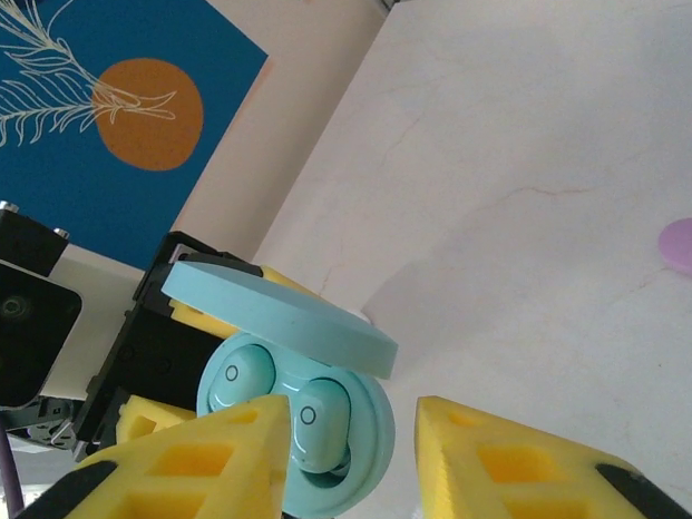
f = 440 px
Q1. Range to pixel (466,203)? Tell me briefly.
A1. From the viewpoint of this photo, pixel (466,203) is 51.1 centimetres away.

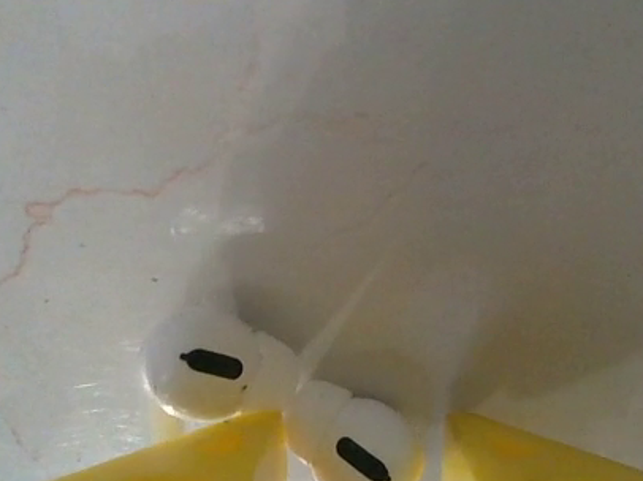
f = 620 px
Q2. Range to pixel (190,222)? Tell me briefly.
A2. From the viewpoint of this photo, pixel (190,222) is 8.6 centimetres away.

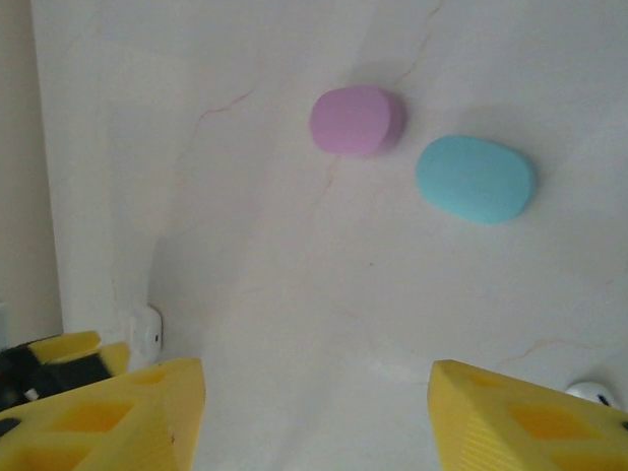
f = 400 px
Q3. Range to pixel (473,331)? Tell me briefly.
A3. From the viewpoint of this photo, pixel (473,331) is 23.5 centimetres away.

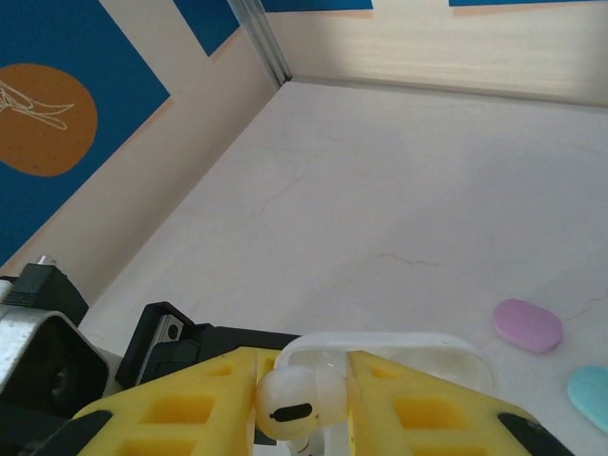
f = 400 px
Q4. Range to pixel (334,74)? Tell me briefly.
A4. From the viewpoint of this photo, pixel (334,74) is 79.1 centimetres away.

